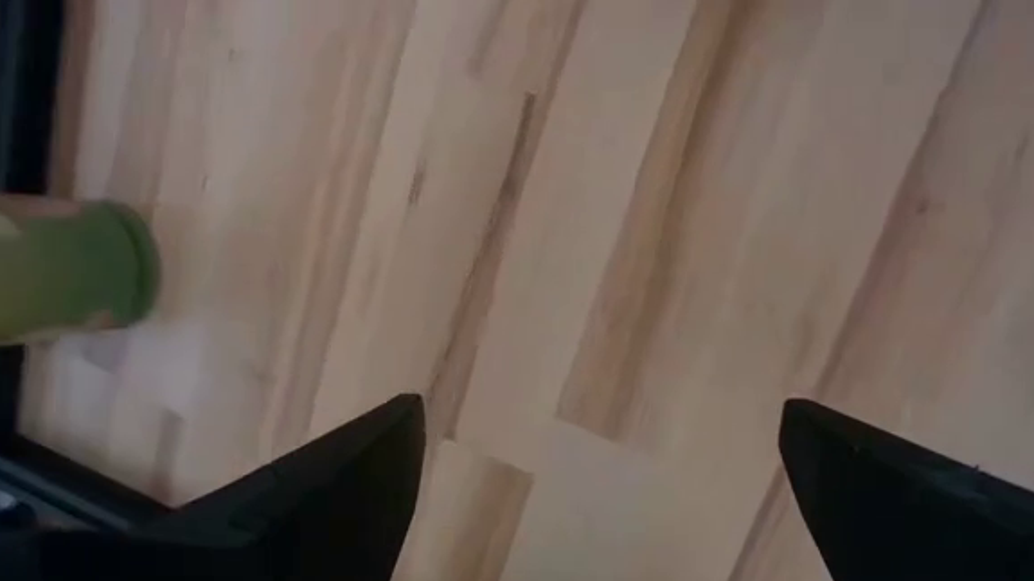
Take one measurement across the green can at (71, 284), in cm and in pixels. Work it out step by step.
Real size ≈ 6.1 cm
Edges: (71, 202), (71, 331)
Size in pixels = 331 − 202 = 129 px
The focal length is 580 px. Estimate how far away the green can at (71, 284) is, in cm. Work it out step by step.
Distance from the camera = focal length × real size ÷ size in pixels = 580 × 6.1 ÷ 129 = 27.4 cm
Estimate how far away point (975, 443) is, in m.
0.22
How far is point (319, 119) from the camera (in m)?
0.26
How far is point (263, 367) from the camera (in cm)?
29.2
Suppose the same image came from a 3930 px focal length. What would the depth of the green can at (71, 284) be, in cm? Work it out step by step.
Distance from the camera = focal length × real size ÷ size in pixels = 3930 × 6.1 ÷ 129 = 185.8 cm
